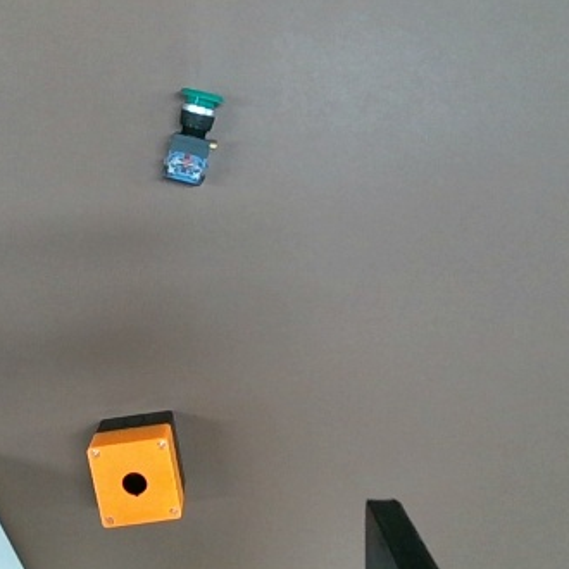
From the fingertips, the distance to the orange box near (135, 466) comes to 44.0 cm.
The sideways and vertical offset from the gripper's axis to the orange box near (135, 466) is 5.5 cm left and 15.9 cm down.
